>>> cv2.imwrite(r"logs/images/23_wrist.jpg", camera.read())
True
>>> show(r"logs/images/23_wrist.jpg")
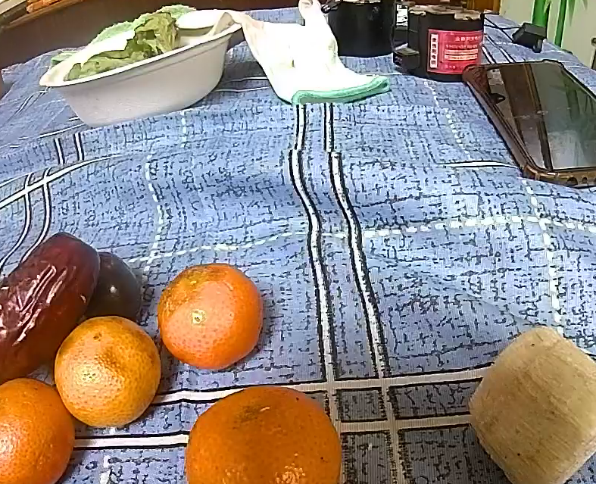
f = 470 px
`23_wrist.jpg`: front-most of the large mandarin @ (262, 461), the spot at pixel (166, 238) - The large mandarin @ (262, 461)
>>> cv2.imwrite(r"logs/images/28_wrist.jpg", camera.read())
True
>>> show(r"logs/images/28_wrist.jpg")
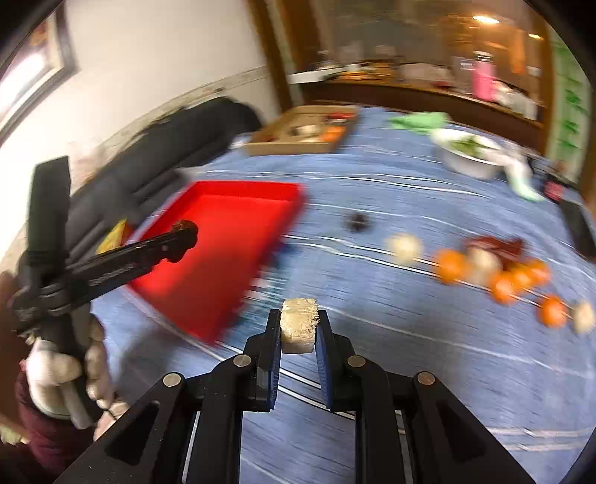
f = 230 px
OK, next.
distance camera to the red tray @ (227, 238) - 312 mm
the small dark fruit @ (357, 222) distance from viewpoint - 266 mm
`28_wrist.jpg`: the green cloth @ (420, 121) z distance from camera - 469 mm
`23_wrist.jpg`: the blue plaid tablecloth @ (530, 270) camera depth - 149 mm
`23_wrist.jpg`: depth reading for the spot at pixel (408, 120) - 267 mm
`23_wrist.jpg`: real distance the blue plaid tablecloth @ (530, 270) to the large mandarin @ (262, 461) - 114 mm
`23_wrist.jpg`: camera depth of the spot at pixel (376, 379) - 131 mm
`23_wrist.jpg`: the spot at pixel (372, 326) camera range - 145 mm
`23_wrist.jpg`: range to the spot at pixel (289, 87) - 291 mm
